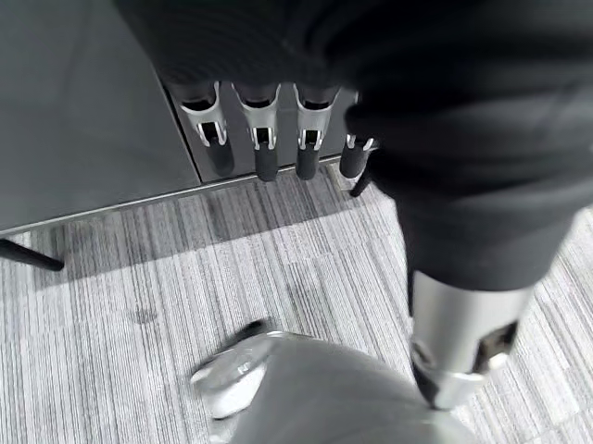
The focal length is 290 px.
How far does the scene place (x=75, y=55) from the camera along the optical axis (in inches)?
7.70

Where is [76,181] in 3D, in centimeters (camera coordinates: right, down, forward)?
(-24.1, -6.1, 31.1)

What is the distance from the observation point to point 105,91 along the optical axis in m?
0.226

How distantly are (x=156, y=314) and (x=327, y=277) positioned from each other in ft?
1.176

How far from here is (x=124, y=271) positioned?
2.001 ft

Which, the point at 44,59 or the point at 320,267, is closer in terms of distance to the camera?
the point at 44,59

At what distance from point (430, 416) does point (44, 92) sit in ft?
1.030

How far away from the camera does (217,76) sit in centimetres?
8.2

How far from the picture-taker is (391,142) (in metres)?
0.064

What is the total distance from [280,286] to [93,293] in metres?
0.379

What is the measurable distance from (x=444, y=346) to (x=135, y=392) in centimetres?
63.7

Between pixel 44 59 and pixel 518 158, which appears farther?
pixel 44 59

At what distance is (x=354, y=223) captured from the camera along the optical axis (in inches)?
26.81

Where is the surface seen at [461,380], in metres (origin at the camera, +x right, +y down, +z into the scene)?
(0.045, 0.040, 0.082)

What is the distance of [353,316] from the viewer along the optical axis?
609 millimetres

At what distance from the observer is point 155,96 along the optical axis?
0.243 m

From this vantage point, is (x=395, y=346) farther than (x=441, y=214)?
Yes

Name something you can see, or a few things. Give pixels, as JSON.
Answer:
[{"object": "dark cabinet", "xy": [83, 92]}]
